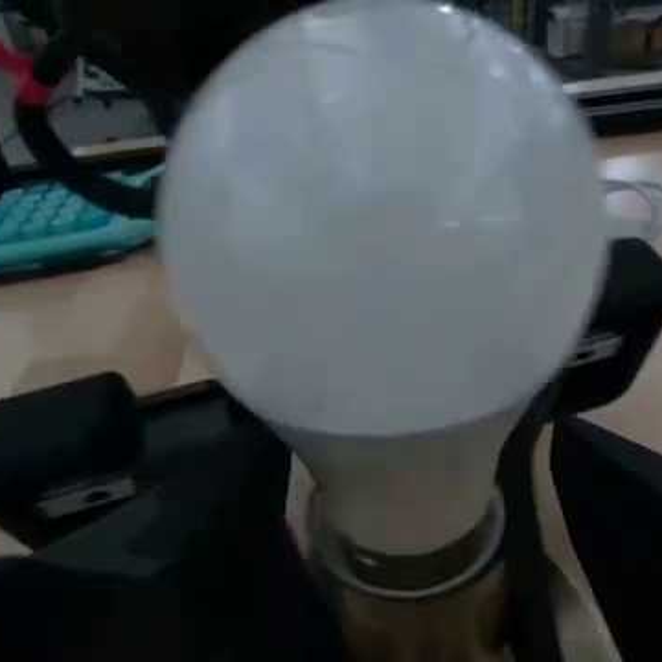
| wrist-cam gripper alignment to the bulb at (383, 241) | 1 centimetre left, 4 centimetres up |
